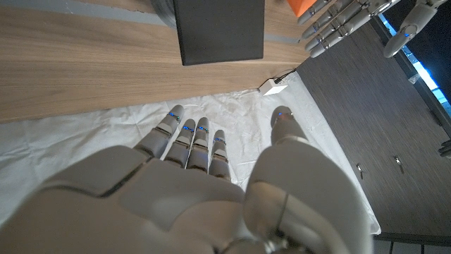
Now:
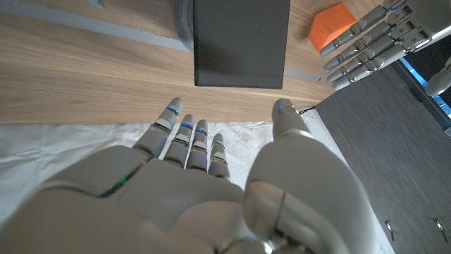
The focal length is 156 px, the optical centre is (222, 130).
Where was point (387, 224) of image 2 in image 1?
[358, 167]
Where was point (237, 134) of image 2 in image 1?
[223, 105]
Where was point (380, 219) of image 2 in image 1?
[352, 163]
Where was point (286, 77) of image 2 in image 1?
[267, 43]
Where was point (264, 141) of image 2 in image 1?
[250, 109]
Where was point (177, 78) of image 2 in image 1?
[158, 55]
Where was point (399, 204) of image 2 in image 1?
[367, 149]
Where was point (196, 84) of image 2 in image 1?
[184, 64]
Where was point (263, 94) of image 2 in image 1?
[246, 63]
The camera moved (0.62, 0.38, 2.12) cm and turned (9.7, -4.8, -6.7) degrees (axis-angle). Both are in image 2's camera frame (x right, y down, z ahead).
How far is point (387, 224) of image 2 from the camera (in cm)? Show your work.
In image 1: (358, 167)
Lens distortion: small, but non-square pixels can throw off triangulation
Estimated depth ≈ 140.4 cm
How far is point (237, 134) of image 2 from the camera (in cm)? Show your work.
In image 1: (223, 105)
Lens distortion: small
With the camera's turn undone = (223, 105) rotated by (-9.7, 4.8, 6.7) degrees = (237, 133)
Parallax in y = 133 - 134 = -1 px, too small to triangulate
Estimated depth ≈ 62.8 cm
